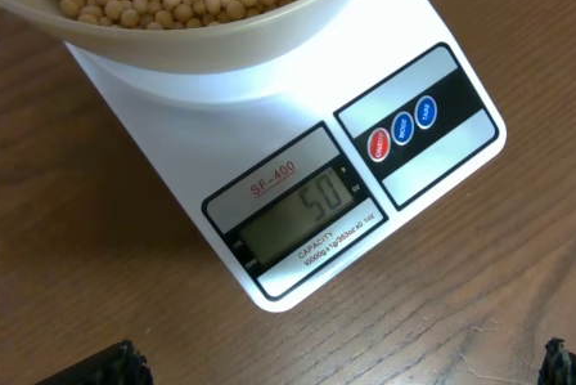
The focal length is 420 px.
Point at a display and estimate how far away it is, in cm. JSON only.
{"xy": [310, 207], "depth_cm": 19.3}
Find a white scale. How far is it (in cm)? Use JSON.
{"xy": [305, 147], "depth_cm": 19.2}
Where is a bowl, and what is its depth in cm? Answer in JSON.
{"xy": [228, 46], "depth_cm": 10.9}
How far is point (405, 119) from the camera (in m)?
0.203
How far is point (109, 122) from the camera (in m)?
0.198
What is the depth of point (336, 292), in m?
0.208
